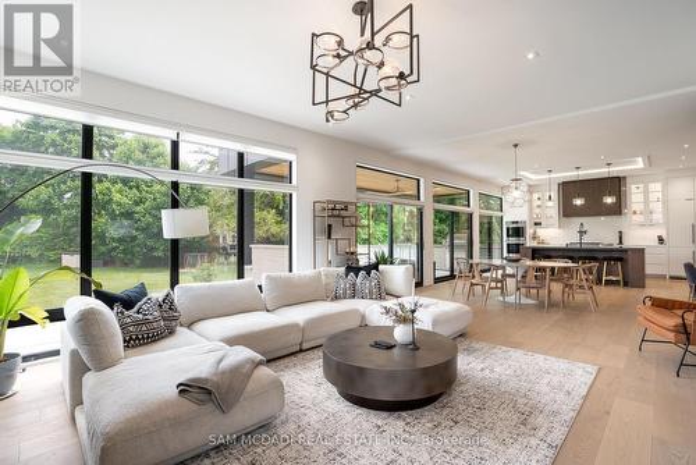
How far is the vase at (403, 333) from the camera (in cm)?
287.5
